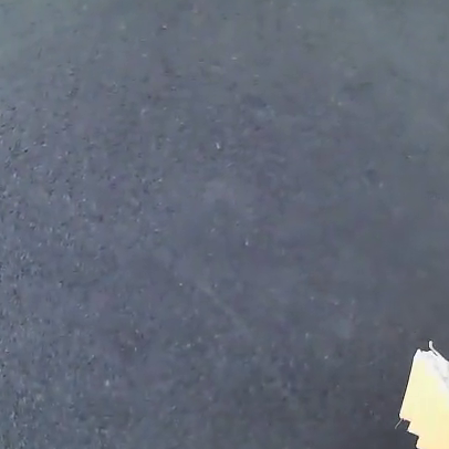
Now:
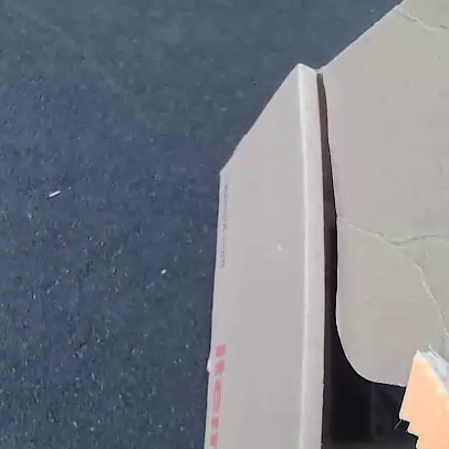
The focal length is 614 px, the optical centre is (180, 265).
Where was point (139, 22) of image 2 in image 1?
[315, 310]
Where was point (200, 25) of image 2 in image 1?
[372, 316]
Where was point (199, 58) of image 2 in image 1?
[367, 357]
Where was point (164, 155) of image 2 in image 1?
out of view
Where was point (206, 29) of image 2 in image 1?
[377, 320]
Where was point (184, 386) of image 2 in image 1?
out of view
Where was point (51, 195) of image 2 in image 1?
out of view
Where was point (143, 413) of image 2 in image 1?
out of view
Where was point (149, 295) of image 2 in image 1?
out of view
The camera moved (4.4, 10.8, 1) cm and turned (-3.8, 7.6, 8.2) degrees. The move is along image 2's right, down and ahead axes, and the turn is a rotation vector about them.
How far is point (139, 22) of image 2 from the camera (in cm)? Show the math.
Match in image 1: (315, 310)
Lens distortion: too large to triangulate
Depth by eye ≈ 26.2 cm
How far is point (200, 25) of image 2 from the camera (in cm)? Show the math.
Match in image 1: (372, 316)
Lens distortion: too large to triangulate
Depth by eye ≈ 26.9 cm
